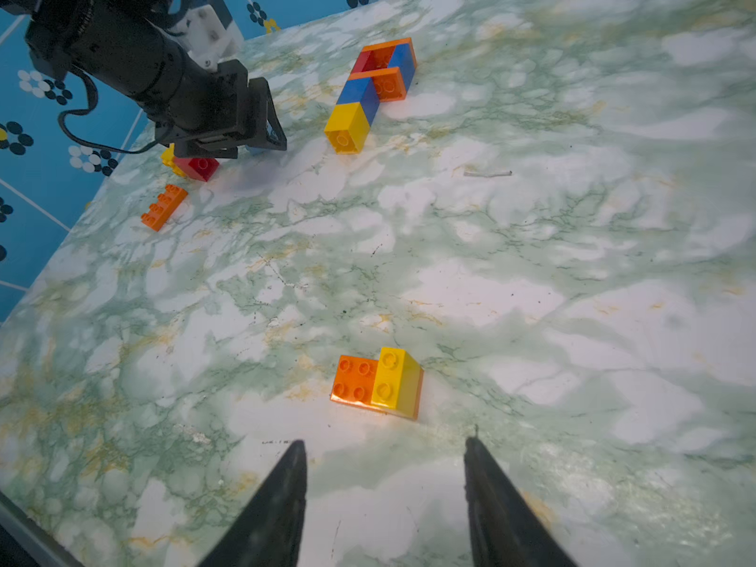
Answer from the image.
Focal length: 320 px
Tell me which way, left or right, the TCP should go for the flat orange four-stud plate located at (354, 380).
Left

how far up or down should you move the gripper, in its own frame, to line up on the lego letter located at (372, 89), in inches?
4.2 in up

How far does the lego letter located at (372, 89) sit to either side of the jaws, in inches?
0.5 in to the left

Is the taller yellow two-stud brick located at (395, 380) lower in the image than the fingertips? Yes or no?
No

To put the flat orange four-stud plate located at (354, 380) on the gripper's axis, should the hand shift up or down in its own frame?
Down

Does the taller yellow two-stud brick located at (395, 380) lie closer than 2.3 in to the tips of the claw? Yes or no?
No

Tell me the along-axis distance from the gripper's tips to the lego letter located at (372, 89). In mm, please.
About 354 mm

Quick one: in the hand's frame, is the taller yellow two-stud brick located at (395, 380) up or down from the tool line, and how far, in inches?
1.6 in down

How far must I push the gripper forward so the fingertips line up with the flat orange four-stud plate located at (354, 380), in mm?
About 99 mm

